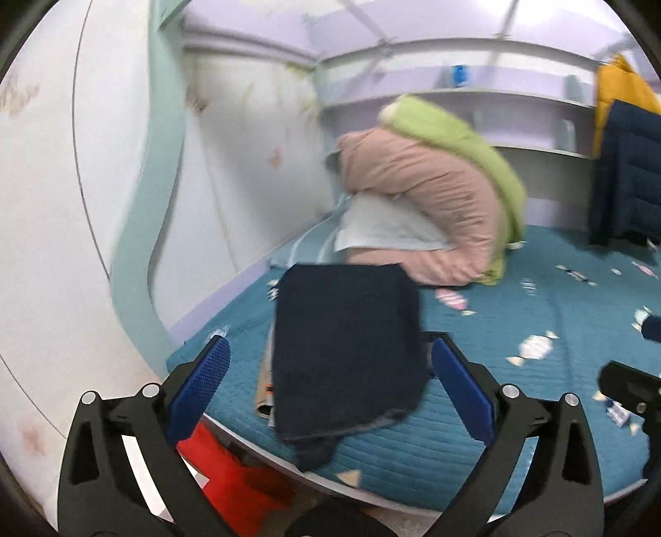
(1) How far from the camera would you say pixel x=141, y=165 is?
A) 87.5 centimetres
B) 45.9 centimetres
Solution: B
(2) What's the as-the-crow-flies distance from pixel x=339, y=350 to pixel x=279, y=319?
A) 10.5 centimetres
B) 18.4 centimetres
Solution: A
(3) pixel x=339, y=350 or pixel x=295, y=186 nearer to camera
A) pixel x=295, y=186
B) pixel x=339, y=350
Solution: B
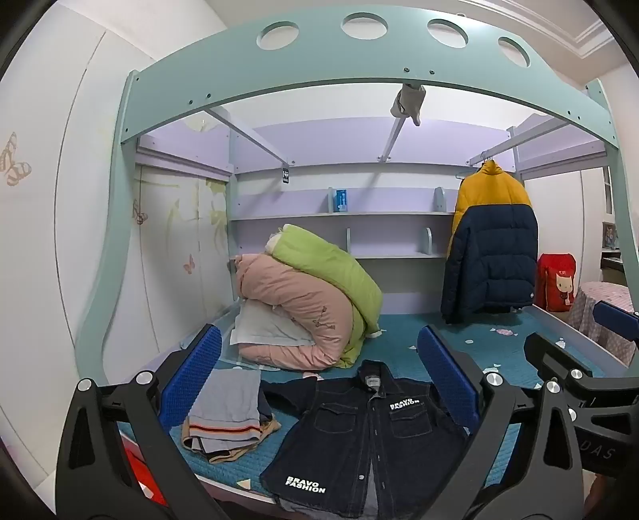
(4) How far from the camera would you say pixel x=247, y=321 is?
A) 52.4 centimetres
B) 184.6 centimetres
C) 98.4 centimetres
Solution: C
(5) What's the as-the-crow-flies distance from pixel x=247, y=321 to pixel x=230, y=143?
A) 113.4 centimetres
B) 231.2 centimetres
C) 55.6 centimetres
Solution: A
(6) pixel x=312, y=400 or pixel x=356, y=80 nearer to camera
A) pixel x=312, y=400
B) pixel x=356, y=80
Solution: B
